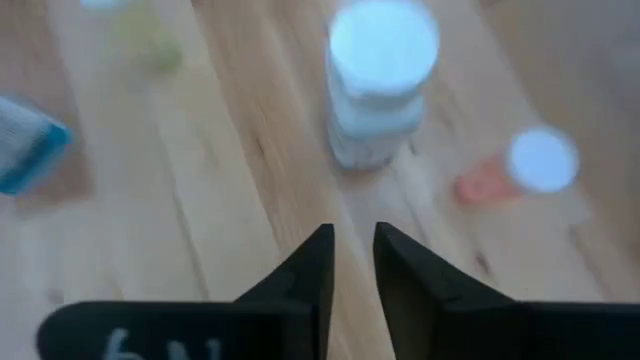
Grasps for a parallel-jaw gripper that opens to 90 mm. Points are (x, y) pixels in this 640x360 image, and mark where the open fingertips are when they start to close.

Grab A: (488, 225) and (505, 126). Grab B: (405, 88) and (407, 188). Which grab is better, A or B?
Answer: A

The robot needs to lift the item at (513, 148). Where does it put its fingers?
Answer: [[479, 134], [528, 222]]

